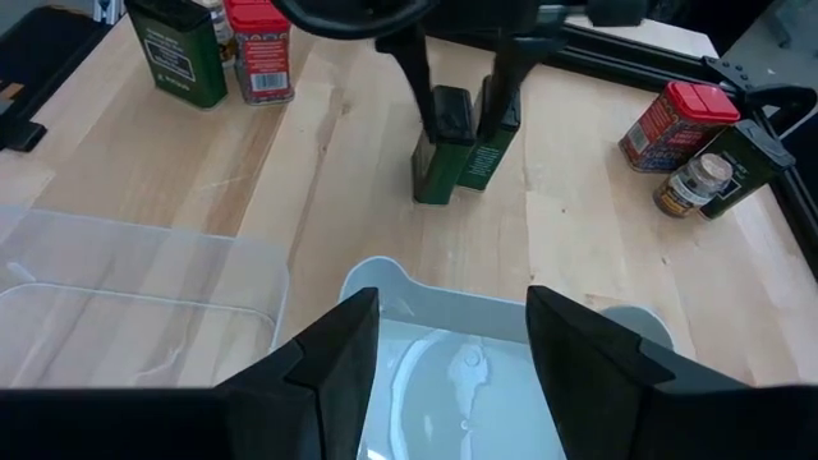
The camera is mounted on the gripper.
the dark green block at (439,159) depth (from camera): 31.0 centimetres
